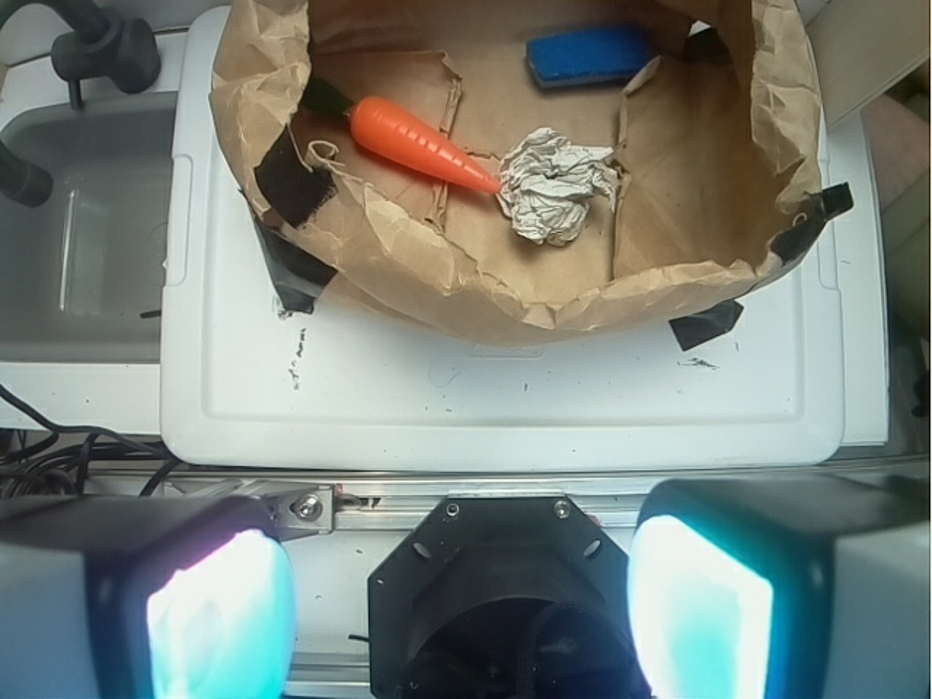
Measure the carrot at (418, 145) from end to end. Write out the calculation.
True size ≈ 9.7 cm
Edge pixels: (350, 111), (500, 186)
Size in the image = √((500 - 350)² + (186 - 111)²) = 168 px
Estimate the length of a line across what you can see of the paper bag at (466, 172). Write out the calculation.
True size ≈ 22.9 cm
Edge pixels: (233, 172), (819, 172)
Size in the image = 819 - 233 = 586 px
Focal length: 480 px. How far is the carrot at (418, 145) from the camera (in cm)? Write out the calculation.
Distance = focal length × true size / size in the image = 480 × 9.7 / 168 = 27.7 cm
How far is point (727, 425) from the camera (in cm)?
27.8
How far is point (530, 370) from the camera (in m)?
0.283
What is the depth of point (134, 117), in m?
0.324
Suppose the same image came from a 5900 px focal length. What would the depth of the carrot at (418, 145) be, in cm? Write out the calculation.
Distance = focal length × true size / size in the image = 5900 × 9.7 / 168 = 340.7 cm
